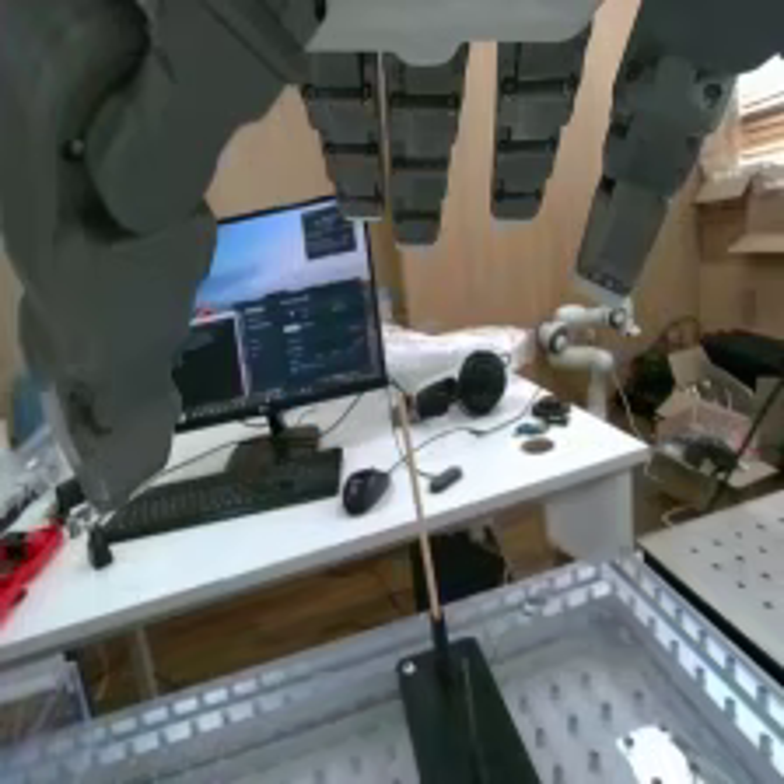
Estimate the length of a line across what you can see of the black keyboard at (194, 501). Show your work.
True span: about 43.0 cm
Opposite edges: (110, 520), (339, 471)
Span in the image = sqrt((339 - 110)^2 + (520 - 471)^2) = 234 px
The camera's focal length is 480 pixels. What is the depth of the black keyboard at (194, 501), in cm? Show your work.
Distance from the camera = focal length * true span / span in the image = 480 * 43.0 / 234 = 88.2 cm
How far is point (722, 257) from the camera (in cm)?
290.5
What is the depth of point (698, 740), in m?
0.299
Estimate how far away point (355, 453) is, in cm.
99.6
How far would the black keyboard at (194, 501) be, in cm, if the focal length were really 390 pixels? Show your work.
Distance from the camera = focal length * true span / span in the image = 390 * 43.0 / 234 = 71.7 cm
